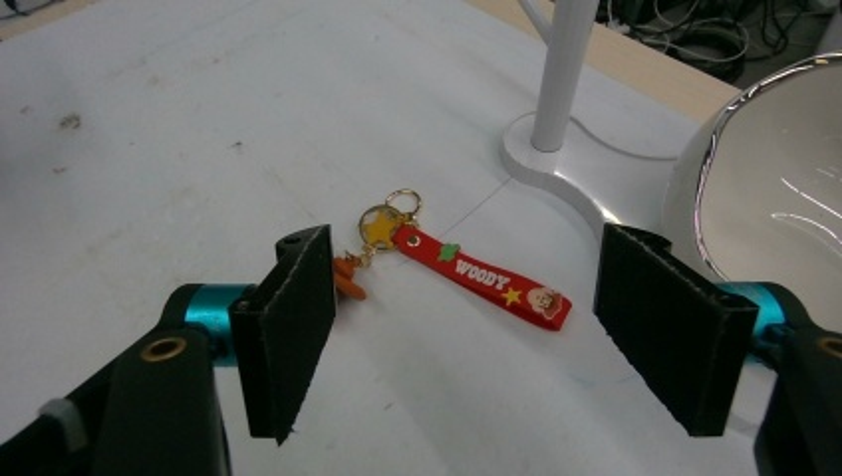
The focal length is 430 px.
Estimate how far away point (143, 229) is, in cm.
28.3
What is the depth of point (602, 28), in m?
0.393
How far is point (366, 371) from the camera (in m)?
0.219
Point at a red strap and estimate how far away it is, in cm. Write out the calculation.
Location: (537, 302)
Edges: (396, 234), (565, 318)
Span in pixels = √((565 - 396)² + (318 - 234)²) = 189 px
Physical span ≈ 10.6 cm
Depth = focal length × physical span / span in pixels = 430 × 10.6 / 189 = 24.1 cm
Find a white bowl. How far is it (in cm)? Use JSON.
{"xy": [753, 203], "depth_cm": 21.7}
